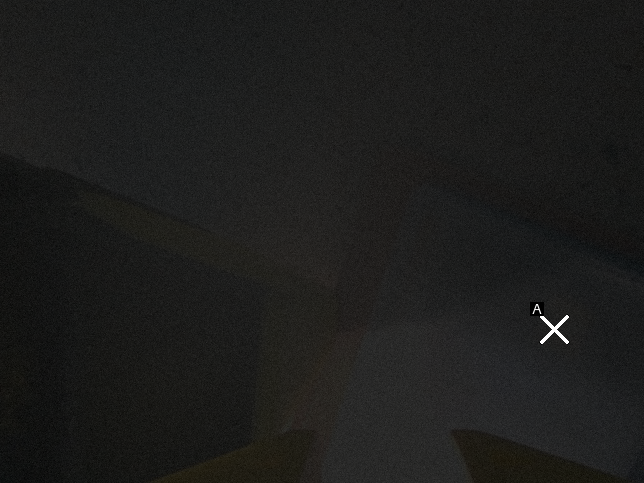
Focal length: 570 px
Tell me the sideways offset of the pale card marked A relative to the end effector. 3.3 cm to the right
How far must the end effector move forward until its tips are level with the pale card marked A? About 2.3 cm
